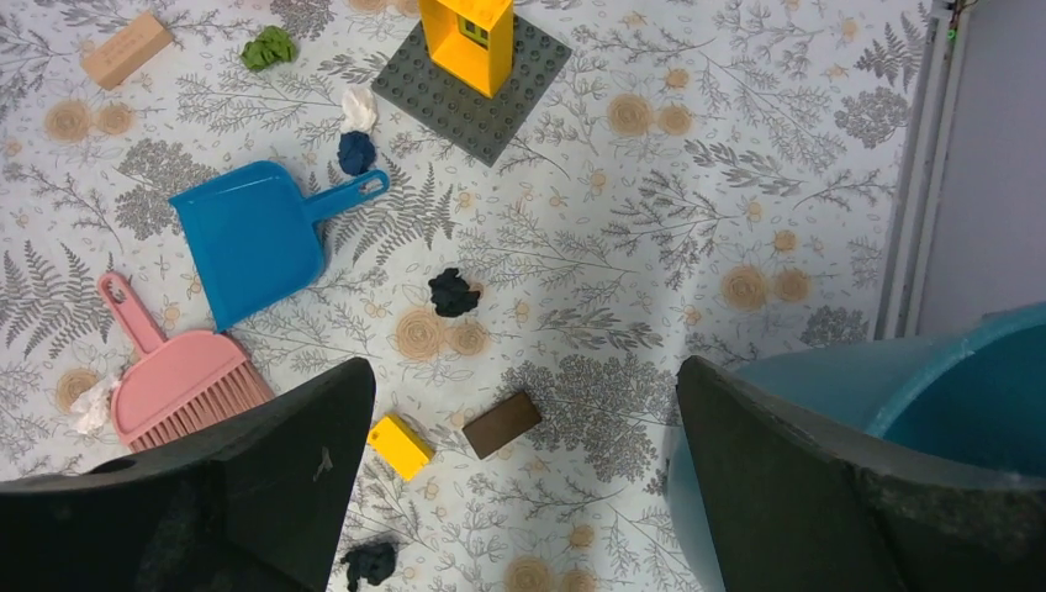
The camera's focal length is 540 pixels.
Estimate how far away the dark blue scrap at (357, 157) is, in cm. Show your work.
Physical span ≈ 3.6 cm
Endpoints: (357, 131), (357, 174)
Span in pixels = 174 − 131 = 43 px
Depth = focal length × physical span ÷ span in pixels = 540 × 3.6 ÷ 43 = 45.2 cm
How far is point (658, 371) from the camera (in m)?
0.45
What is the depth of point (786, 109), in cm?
47.6
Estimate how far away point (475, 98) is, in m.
0.46
